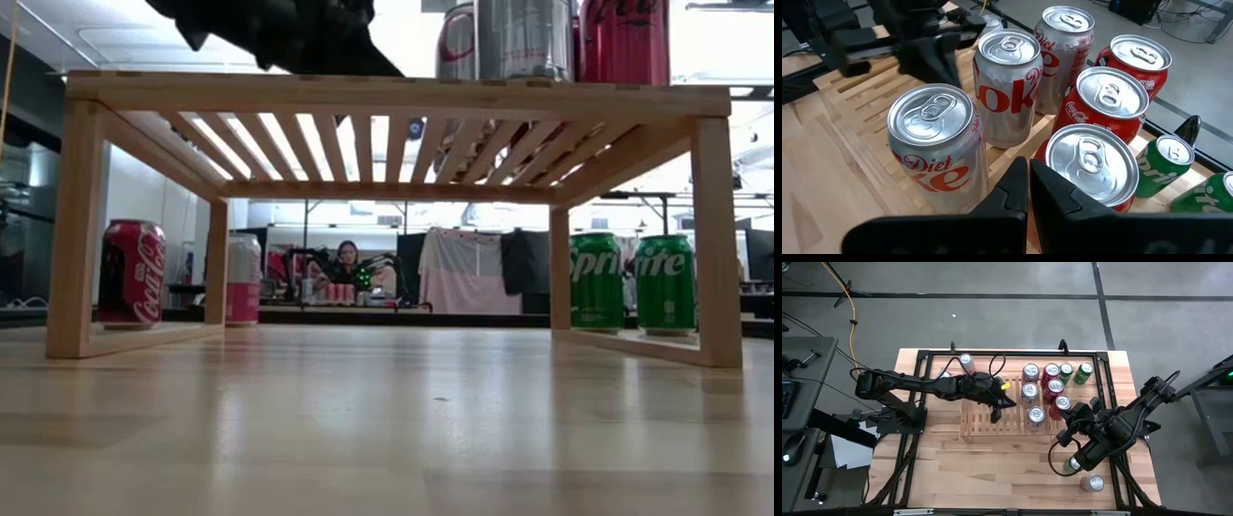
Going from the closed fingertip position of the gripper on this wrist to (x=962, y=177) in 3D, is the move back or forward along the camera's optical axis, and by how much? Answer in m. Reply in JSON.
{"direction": "forward", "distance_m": 0.053}

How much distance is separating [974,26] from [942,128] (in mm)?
217

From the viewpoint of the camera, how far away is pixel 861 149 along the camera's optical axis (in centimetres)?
45.6

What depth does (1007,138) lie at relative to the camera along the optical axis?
0.25 m

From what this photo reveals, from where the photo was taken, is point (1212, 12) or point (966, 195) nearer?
point (966, 195)

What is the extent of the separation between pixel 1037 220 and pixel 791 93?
0.67 metres

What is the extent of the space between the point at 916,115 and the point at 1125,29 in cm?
284.9

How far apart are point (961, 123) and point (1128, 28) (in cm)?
290.3

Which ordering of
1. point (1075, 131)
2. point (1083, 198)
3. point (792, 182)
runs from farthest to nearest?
point (792, 182)
point (1075, 131)
point (1083, 198)

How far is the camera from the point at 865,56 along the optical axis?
231 millimetres

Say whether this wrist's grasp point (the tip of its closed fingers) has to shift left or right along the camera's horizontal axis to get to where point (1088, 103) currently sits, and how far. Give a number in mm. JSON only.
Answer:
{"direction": "right", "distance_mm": 43}

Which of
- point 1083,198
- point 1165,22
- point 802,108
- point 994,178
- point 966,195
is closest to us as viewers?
point 1083,198

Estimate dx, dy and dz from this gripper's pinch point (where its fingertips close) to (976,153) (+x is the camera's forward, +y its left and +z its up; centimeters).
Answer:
(5.1, 3.5, 0.0)

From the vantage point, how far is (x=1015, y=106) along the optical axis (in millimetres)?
213

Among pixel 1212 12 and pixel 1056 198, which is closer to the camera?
pixel 1056 198

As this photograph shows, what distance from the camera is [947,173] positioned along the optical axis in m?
0.15

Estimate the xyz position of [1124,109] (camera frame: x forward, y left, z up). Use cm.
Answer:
(15.9, -7.8, 1.2)

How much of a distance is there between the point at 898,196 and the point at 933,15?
0.31 m

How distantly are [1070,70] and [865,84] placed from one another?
292 mm

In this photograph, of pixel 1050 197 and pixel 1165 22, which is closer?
pixel 1050 197

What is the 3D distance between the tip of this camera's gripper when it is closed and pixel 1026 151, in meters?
0.17

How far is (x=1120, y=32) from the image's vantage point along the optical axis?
7.990ft

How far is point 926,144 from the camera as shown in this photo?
0.435 ft

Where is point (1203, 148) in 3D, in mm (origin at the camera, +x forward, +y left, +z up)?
(1532, -1301, -148)

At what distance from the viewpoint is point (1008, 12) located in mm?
2557

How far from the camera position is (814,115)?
0.50 metres

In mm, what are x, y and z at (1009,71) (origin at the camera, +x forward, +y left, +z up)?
(188, 2, 46)
